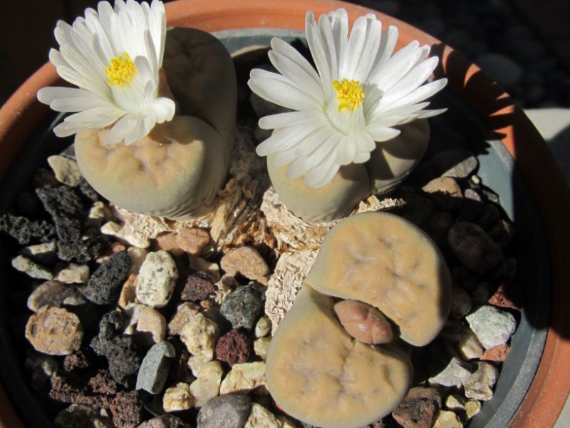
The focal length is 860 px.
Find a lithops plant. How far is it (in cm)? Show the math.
Location: (345, 115)
Endpoints: (302, 217), (380, 23)
Size in the image = sqrt((380 - 302)**2 + (217 - 23)**2) = 209 px
True size ~ 3.1 cm
Distance from the camera = focal length * true size / size in the image = 860 * 3.1 / 209 = 12.8 cm
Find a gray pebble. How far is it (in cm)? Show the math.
Location: (474, 247)
Endpoints: (450, 227), (495, 265)
Size in the image = sqrt((495 - 450)**2 + (265 - 227)**2) = 59 px
True size ~ 1.0 cm
Distance from the camera = focal length * true size / size in the image = 860 * 1.0 / 59 = 14.6 cm
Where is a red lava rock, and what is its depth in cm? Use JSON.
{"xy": [233, 347], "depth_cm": 14.2}
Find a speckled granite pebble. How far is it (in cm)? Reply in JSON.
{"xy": [157, 279], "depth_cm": 14.6}
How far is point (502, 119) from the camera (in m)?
0.156
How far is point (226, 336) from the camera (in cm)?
14.3
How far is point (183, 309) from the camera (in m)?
0.147
